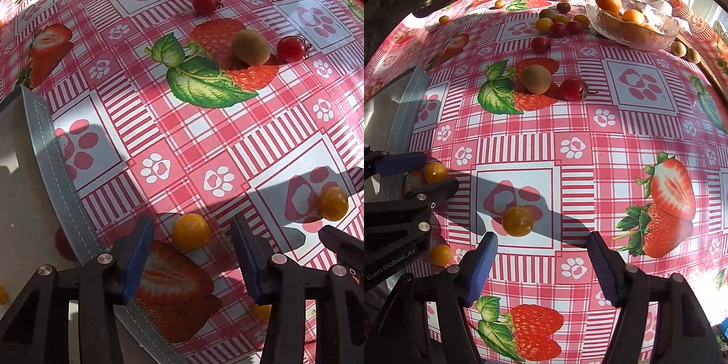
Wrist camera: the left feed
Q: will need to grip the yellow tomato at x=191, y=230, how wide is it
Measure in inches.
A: 0.9 inches
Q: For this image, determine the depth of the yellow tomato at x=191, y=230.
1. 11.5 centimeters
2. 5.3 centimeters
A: 1
